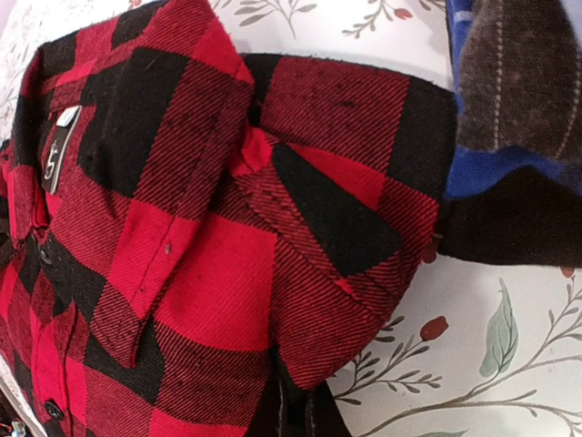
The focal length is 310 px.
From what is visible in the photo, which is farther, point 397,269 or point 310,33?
point 310,33

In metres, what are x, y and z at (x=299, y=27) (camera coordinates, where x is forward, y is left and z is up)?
(0.101, -0.003, 0.071)

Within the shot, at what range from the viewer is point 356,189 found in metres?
0.08

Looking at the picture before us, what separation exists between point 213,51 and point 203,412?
0.10 metres

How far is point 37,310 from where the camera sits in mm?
111

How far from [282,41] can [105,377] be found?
141 mm

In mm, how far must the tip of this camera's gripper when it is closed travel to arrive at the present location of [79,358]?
88

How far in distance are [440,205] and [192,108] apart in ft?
0.23

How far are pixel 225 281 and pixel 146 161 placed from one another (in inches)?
1.42

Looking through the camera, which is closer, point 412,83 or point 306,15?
point 412,83

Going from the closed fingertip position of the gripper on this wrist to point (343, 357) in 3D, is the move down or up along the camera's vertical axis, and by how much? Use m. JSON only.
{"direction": "up", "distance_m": 0.017}

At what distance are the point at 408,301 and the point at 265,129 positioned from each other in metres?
0.07

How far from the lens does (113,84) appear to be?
8.8 cm

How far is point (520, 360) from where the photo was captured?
0.07m

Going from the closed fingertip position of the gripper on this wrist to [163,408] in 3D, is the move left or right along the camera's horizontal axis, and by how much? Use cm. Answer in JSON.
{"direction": "left", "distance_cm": 4.3}

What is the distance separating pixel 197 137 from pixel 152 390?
78mm

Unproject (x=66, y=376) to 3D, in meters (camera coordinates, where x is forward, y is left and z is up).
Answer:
(0.101, 0.102, -0.072)

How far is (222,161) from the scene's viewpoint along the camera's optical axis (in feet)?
0.24

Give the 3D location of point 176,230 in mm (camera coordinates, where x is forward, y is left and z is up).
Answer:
(74, 29, -4)

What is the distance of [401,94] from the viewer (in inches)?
2.88

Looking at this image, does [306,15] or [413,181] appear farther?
[306,15]

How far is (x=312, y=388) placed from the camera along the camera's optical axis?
0.07 m

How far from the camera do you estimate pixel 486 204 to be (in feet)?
0.23

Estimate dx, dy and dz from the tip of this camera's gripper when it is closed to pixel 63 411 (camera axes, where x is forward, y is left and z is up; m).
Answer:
(0.014, 0.120, -0.048)

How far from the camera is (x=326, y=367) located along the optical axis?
0.07 meters
